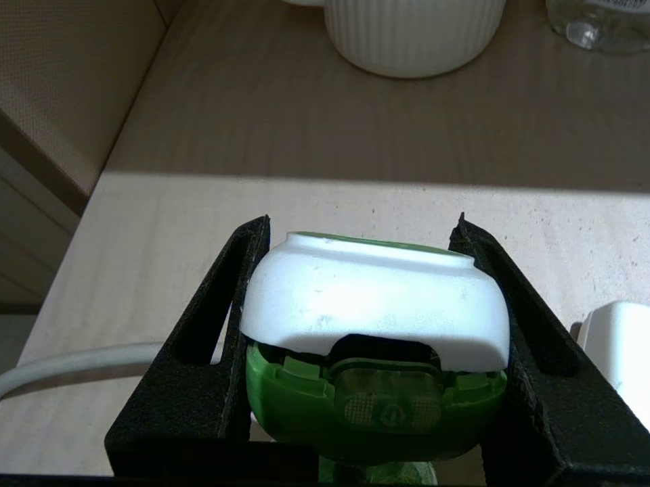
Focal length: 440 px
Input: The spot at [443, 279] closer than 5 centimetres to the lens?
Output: No
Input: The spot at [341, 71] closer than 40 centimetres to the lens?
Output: Yes
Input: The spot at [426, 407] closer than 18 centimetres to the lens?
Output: Yes
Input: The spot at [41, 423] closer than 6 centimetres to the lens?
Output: No
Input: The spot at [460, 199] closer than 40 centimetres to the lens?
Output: Yes
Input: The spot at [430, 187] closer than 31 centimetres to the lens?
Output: Yes
